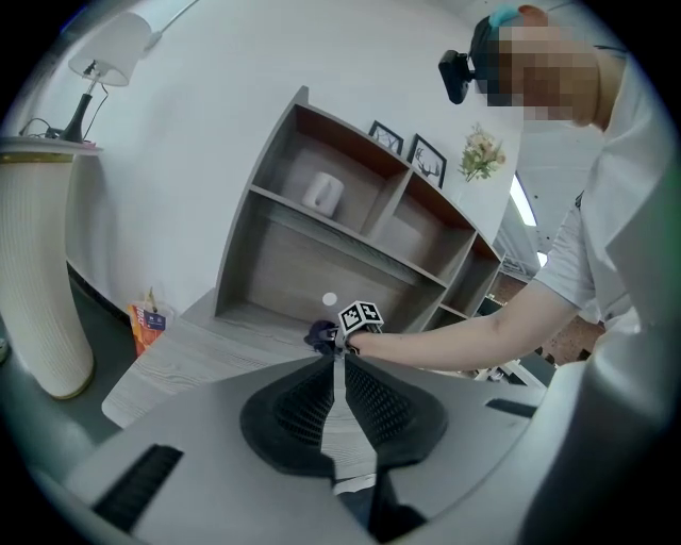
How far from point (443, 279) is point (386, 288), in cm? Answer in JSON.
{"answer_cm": 20.5}
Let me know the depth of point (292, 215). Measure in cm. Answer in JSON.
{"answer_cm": 43.2}
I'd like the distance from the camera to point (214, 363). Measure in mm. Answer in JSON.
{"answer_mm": 250}
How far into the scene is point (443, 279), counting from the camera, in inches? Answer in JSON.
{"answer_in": 19.8}
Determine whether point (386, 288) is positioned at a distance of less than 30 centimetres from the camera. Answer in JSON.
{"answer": false}
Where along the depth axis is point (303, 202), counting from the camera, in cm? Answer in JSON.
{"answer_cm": 35.6}
